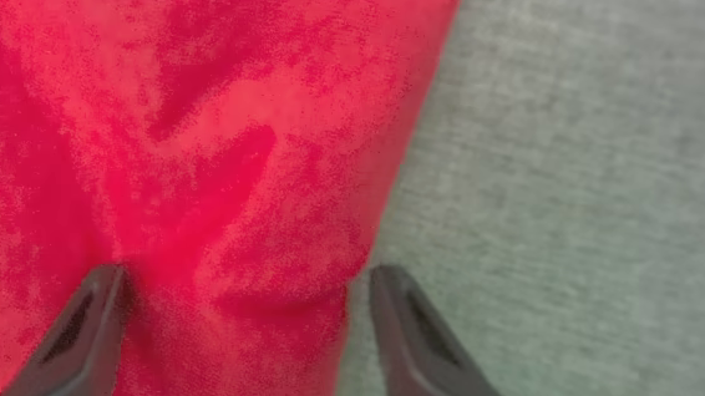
1. Checking: how far is the surface at (593, 303) from my camera right now?
~11.3 cm
2. Compute the norm of the vector from the surface at (380, 62) to the surface at (399, 371).
~5.0 cm
3. What is the direct line distance between the surface at (517, 295) and the surface at (593, 303)?
~1.2 cm
4. How much is the distance from the surface at (344, 351) to the surface at (319, 392)?
~0.9 cm
5. Please verify whether the lens is less than 17 cm from the surface at (517, 295).
Yes
6. For this image, determine the depth of the surface at (344, 351).
~11.5 cm
7. How far away from the viewer does the surface at (399, 371) sit?
~8.8 cm
